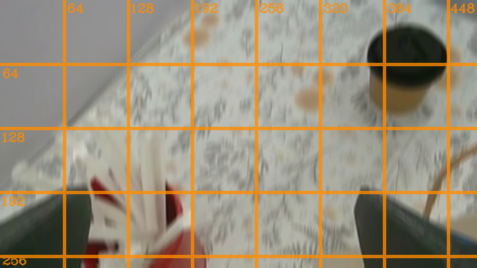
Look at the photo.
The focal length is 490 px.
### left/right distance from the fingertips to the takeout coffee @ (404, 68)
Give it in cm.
19.6cm right

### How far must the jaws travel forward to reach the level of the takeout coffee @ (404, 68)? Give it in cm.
32.6cm

